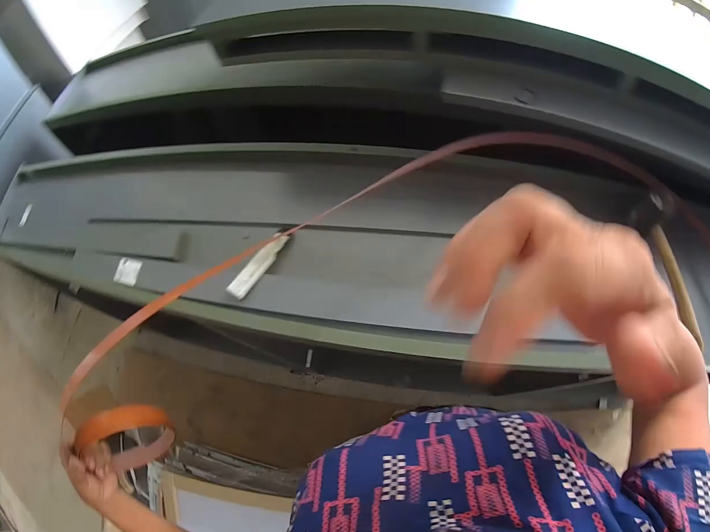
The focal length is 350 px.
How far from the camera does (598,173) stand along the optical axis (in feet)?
1.332

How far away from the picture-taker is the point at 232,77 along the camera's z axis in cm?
61.3

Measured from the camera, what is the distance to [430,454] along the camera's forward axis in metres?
0.252

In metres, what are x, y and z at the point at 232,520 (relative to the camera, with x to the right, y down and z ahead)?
(-0.371, 0.721, 0.761)

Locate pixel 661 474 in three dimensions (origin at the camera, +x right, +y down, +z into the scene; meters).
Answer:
(0.209, 0.150, 0.139)

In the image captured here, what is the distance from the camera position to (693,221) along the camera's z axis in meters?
0.377

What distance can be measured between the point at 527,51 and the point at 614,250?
0.391 m

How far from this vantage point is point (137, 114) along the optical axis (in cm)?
91.5

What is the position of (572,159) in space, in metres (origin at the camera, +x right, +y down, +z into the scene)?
(0.301, -0.151, 0.406)

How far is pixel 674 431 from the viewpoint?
0.536ft

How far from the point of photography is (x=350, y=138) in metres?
0.687

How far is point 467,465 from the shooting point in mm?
226

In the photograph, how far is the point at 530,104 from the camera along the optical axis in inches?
14.07
